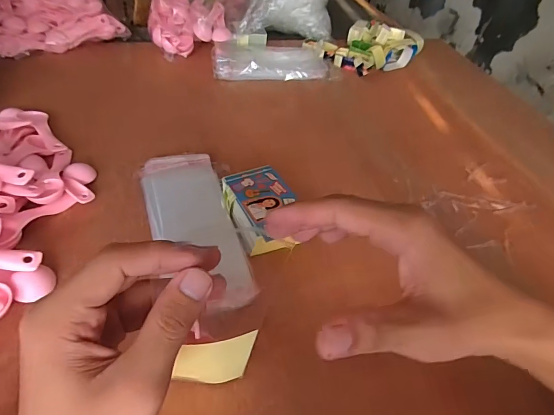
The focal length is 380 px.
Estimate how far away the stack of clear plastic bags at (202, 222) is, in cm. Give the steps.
Opposite edges: (165, 156), (223, 311)
Real size ~ 18.0 cm
Apparent size = sqrt((223 - 165)**2 + (311 - 156)**2) = 165 px
Depth = focal length * real size / apparent size = 380 * 18.0 / 165 = 41.5 cm
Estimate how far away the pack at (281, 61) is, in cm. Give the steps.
Opposite edges: (212, 68), (336, 68)
Real size ~ 23.3 cm
Apparent size = 336 - 212 = 124 px
Depth = focal length * real size / apparent size = 380 * 23.3 / 124 = 71.4 cm
